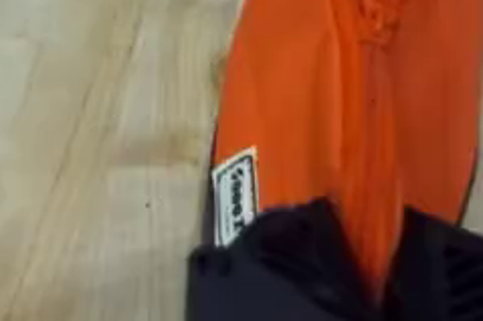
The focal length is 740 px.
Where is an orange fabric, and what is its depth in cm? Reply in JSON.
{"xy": [354, 57], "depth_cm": 19.8}
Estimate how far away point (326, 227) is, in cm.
18.0
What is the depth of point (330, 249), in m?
0.173
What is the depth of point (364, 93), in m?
0.193
